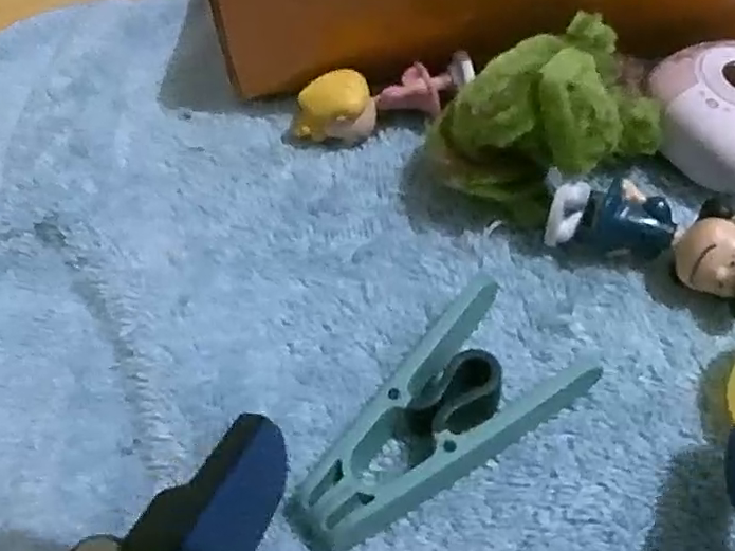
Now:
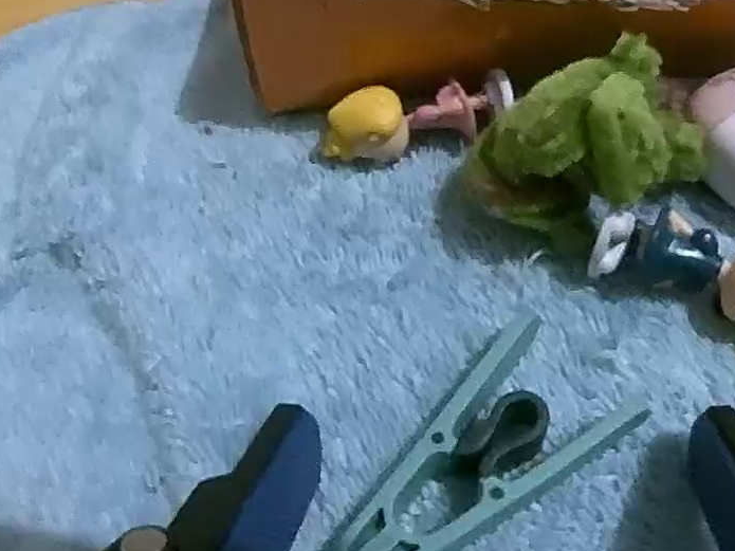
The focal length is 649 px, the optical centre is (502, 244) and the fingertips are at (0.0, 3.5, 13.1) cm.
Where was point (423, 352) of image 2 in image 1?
[386, 321]
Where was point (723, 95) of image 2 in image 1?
[680, 71]
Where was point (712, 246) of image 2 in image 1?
[665, 214]
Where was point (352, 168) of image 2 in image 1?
[322, 148]
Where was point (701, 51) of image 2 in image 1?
[661, 30]
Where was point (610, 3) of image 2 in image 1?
out of view
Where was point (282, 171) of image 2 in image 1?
[257, 154]
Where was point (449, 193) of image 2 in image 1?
[414, 169]
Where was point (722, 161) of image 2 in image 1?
[679, 134]
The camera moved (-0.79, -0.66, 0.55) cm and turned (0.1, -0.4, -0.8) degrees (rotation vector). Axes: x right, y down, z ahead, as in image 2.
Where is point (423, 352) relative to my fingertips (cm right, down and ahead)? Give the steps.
Match in image 1: (386, 321)
Lens distortion: small
Without the rotation = (386, 321) rotated by (-0.1, 0.4, 0.8) degrees = (390, 320)
Shift in x = 390 - 423 = -33 px
Pixels from centre = 390 - 502 = -112 px
Depth = (focal length * move right - pixels from centre * move ahead) / shift = (649 * (-0.79) - (-112) * 0.55) / (-33) = (-512.71 - (-61.6)) / (-33) = -451.11 / (-33) = 13.7 cm
Right of the camera = (x - centre x) * depth / focal length = (423 - 502) * 13.7 / 649 = -1.7 cm
Down from the camera = (y - centre y) * depth / focal length = (352 - 244) * 13.7 / 649 = 2.3 cm
From the fingertips = (right, down, depth) - fingertips = (-1.7, 2.3, 13.7) - (0.0, 3.5, 13.1) = (-1.7, -1.2, 0.6) cm
Between the fingers? maybe
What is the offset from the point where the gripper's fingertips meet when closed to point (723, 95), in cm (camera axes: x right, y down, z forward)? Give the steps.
Match in image 1: (680, 71)
Lens distortion: too large to triangulate
Depth: about 15.8 cm
Right of the camera: about 5.7 cm
Down from the camera: about -3.8 cm
From the fingertips = (right, down, depth) - fingertips = (5.7, -3.8, 15.8) - (0.0, 3.5, 13.1) = (5.7, -7.3, 2.7) cm
Between the fingers? no
